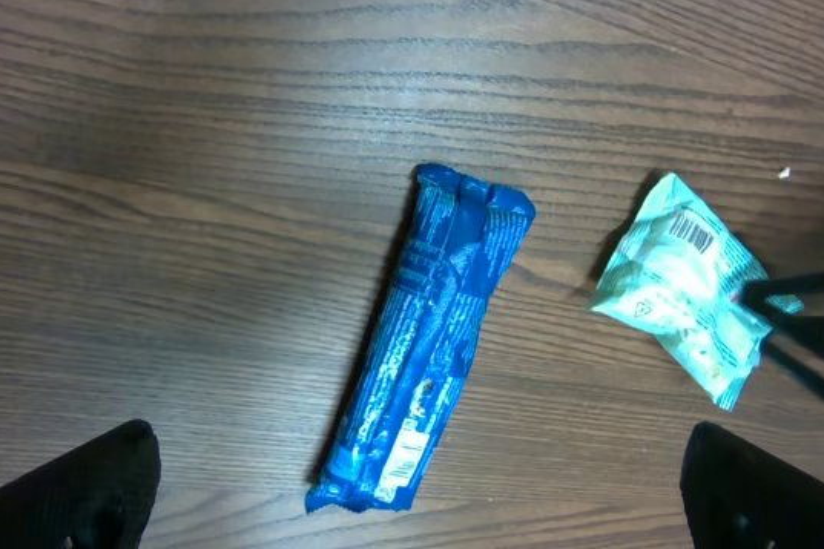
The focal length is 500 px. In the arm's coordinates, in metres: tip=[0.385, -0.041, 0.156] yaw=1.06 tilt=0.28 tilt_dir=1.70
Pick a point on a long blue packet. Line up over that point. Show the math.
Long blue packet: at (474, 213)
Where the gripper would land: (337, 250)
Offset right in the picture: about 0.064 m
Offset up in the picture: about 0.020 m
Picture right, in the arm's axes = (cos(yaw), sin(yaw)) = (cos(1.06), sin(1.06)) = (0.489, 0.872)
Picture up, in the arm's axes = (-sin(yaw), cos(yaw)) = (-0.872, 0.489)
Move = offset right * picture right + offset up * picture up = 0.064 * (0.489, 0.872) + 0.020 * (-0.872, 0.489) = (0.014, 0.066) m
Goal = tip + move = (0.385, -0.041) + (0.014, 0.066) = (0.399, 0.025) m
Length of the move = sqrt(0.014^2 + 0.066^2) = 0.067 m
Lined up to begin with (within 0.02 m)? 0.067 >= 0.02, so no
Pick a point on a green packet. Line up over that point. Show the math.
Green packet: at (682, 266)
Where the gripper would land: (337, 250)
Offset right in the picture: about 0.181 m
Offset up in the picture: about -0.011 m
Picture right, in the arm's axes = (cos(yaw), sin(yaw)) = (cos(1.06), sin(1.06)) = (0.489, 0.872)
Picture up, in the arm's axes = (-sin(yaw), cos(yaw)) = (-0.872, 0.489)
Move = offset right * picture right + offset up * picture up = 0.181 * (0.489, 0.872) + (-0.011) * (-0.872, 0.489) = (0.098, 0.152) m
Goal = tip + move = (0.385, -0.041) + (0.098, 0.152) = (0.483, 0.111) m
Length of the move = sqrt(0.098^2 + 0.152^2) = 0.181 m
Lined up to begin with (within 0.02 m)? 0.181 >= 0.02, so no
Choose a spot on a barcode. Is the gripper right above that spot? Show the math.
Barcode: at (685, 229)
Where the gripper would land: (337, 250)
Offset right in the picture: about 0.182 m
Offset up in the picture: about 0.008 m
Picture right, in the arm's axes = (cos(yaw), sin(yaw)) = (cos(1.06), sin(1.06)) = (0.489, 0.872)
Picture up, in the arm's axes = (-sin(yaw), cos(yaw)) = (-0.872, 0.489)
Move = offset right * picture right + offset up * picture up = 0.182 * (0.489, 0.872) + 0.008 * (-0.872, 0.489) = (0.082, 0.163) m
Goal = tip + move = (0.385, -0.041) + (0.082, 0.163) = (0.467, 0.122) m
Length of the move = sqrt(0.082^2 + 0.163^2) = 0.182 m
Lined up (within 0.02 m)? 0.182 >= 0.02, so no
